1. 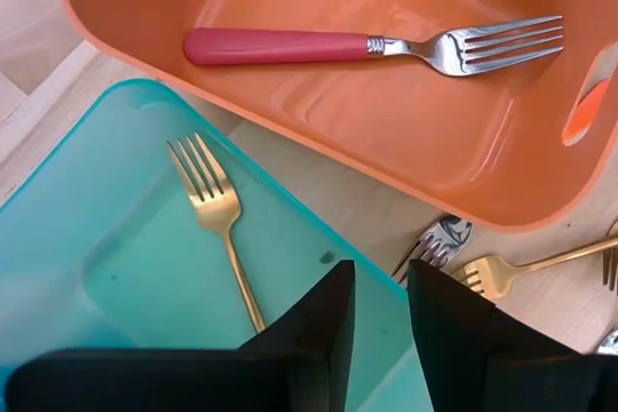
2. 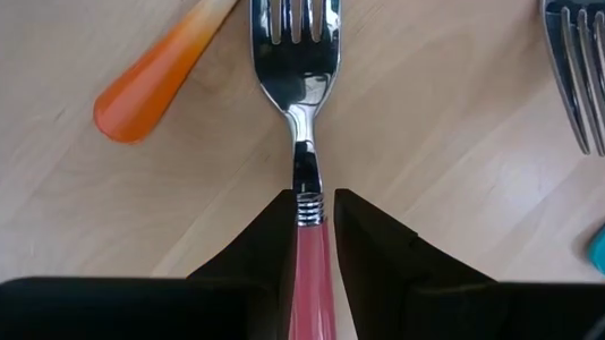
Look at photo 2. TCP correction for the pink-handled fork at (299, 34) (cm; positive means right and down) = (-0.4, -4.8)
